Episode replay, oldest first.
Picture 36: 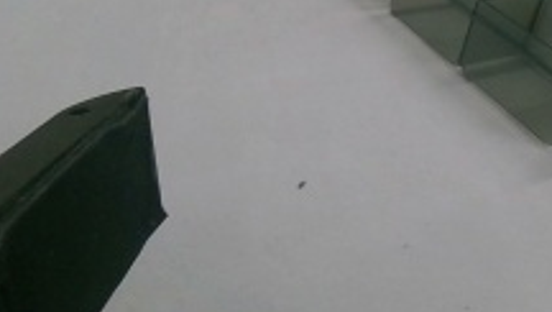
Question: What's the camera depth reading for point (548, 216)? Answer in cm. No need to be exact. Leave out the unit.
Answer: 20

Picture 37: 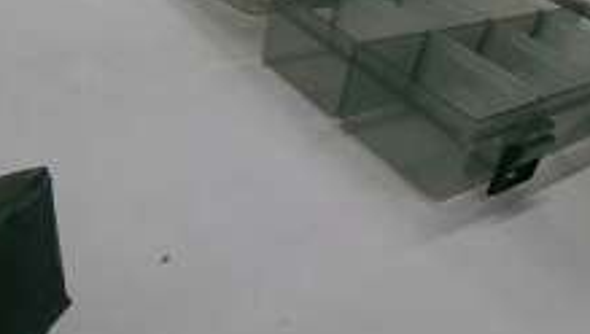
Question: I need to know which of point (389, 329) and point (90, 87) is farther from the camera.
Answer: point (90, 87)

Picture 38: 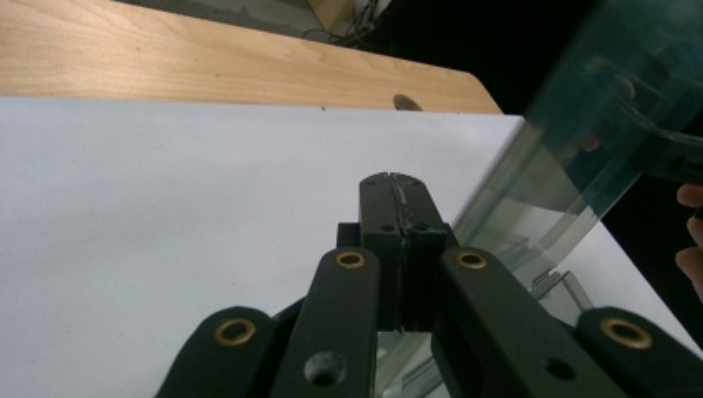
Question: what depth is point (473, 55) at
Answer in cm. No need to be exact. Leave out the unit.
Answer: 119

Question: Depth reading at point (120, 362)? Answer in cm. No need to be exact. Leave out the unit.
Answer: 12

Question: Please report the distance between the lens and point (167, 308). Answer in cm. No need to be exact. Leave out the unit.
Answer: 14

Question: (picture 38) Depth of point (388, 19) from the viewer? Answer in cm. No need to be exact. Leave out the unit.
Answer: 148

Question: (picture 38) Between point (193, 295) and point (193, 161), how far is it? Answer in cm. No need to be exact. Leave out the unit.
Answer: 7

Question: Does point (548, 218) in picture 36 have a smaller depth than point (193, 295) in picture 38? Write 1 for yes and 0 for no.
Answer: 0

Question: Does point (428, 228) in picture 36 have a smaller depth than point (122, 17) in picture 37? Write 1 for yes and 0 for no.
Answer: 1

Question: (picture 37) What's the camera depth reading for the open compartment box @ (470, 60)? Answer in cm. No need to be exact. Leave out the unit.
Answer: 26

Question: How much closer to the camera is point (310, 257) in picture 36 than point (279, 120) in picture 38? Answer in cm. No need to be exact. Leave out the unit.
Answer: 4

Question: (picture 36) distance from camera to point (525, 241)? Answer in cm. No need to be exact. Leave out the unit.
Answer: 19

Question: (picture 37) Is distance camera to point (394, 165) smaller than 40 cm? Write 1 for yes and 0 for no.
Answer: 1

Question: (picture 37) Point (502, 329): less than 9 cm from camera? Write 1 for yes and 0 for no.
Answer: 0

